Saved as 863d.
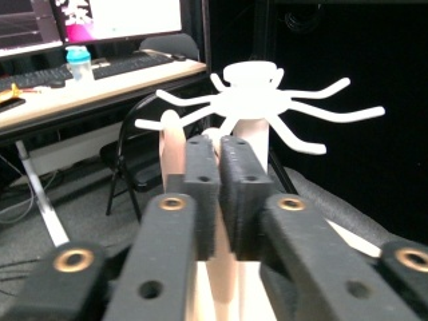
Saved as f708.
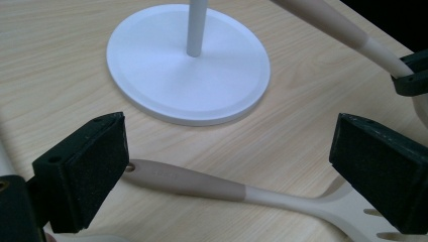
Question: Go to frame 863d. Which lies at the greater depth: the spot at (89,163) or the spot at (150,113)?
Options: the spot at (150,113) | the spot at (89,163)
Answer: the spot at (89,163)

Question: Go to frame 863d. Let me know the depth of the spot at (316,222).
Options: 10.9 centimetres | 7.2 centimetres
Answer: 7.2 centimetres

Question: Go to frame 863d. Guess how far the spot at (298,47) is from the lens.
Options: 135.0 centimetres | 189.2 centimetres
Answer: 135.0 centimetres

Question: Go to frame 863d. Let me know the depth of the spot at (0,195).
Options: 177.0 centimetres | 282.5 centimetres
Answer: 177.0 centimetres

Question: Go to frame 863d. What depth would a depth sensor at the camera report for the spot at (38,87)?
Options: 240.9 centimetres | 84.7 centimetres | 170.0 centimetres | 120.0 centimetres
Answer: 120.0 centimetres

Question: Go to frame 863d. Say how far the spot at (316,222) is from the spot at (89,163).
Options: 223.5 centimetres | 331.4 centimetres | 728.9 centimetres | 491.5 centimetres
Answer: 223.5 centimetres

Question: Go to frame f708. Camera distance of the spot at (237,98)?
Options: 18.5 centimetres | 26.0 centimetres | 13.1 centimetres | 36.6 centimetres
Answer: 26.0 centimetres

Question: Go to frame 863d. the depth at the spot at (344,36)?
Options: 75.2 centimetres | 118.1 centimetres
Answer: 118.1 centimetres

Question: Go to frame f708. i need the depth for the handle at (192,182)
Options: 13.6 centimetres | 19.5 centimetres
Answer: 19.5 centimetres

